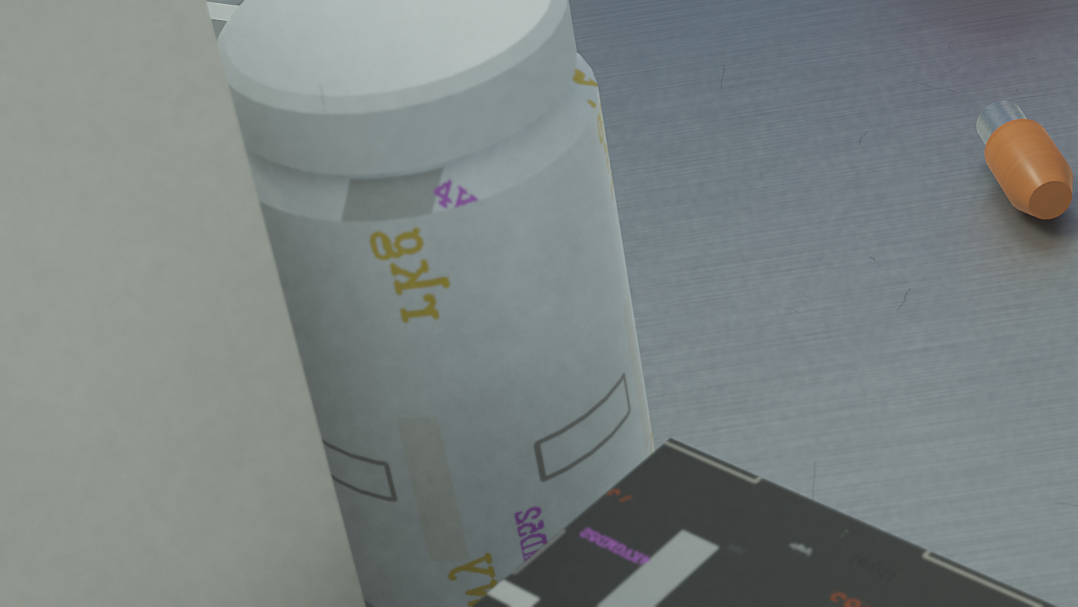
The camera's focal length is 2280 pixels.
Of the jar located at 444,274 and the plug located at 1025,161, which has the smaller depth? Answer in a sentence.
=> That's the jar.
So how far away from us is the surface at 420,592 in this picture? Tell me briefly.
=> Maybe 40.1cm.
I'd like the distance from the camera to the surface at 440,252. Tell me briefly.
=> 35.8cm or so.
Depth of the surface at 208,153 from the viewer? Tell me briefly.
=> 31.0cm or so.
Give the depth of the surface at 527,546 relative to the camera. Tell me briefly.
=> Estimated at 39.4cm.
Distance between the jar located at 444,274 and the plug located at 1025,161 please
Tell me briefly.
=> Around 19.0cm.
